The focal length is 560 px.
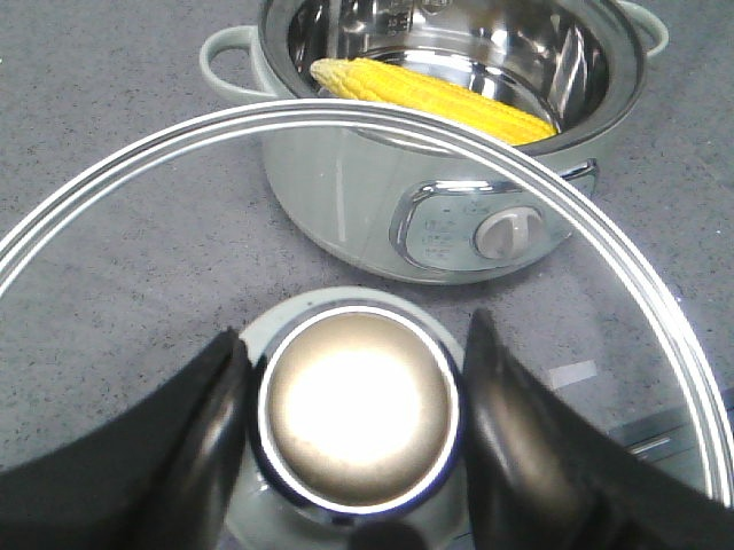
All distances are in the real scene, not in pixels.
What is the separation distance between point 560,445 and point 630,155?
46.7cm

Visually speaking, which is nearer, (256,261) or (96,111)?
(256,261)

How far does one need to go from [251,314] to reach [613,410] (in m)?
0.236

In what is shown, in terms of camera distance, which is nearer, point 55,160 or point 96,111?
point 55,160

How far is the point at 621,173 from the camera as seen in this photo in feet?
1.551

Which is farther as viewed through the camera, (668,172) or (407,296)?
(668,172)

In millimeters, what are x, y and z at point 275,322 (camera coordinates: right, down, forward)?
(-20, 16, 122)

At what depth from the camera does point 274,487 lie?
0.337 feet

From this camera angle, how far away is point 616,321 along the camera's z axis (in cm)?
38.5

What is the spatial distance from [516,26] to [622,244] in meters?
0.299

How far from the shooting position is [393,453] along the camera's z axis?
0.341ft

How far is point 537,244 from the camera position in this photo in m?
0.332

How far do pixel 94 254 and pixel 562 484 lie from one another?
38.5cm

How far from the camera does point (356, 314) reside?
4.53 inches

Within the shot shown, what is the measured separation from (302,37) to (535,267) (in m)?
0.229

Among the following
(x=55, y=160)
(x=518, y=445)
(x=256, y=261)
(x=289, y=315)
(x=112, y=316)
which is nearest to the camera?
(x=518, y=445)

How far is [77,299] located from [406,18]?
31.8 centimetres

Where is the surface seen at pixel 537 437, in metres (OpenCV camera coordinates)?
(0.025, 0.028, 0.085)

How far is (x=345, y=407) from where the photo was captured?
10.7 cm

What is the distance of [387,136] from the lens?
0.931 ft

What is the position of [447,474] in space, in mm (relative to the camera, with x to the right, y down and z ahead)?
(15, 41, 104)

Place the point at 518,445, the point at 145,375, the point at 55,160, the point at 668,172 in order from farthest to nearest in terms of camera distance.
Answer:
the point at 668,172
the point at 55,160
the point at 145,375
the point at 518,445

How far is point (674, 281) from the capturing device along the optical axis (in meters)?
0.407
